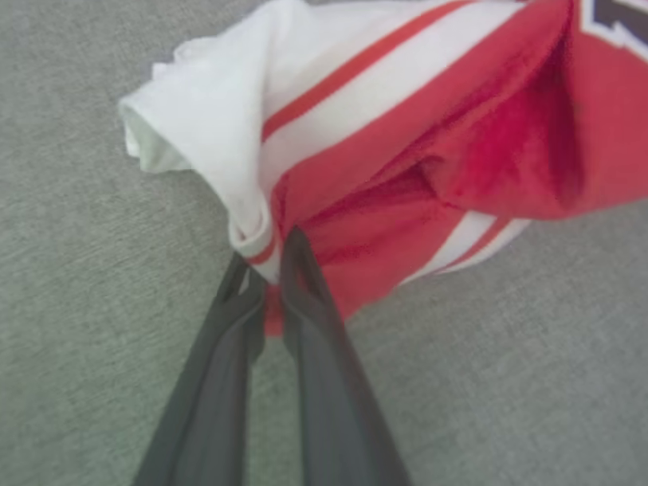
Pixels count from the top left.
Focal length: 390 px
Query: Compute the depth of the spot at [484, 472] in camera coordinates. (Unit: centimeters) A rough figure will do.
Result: approx. 12 cm
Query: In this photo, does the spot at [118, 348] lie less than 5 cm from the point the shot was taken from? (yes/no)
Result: no
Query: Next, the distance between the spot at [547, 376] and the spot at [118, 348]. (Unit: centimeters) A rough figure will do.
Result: approx. 13 cm
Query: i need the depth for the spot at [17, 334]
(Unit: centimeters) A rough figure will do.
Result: approx. 11 cm
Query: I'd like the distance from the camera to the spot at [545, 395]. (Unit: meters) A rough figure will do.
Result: approx. 0.13 m
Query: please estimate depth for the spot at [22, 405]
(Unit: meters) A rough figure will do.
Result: approx. 0.11 m
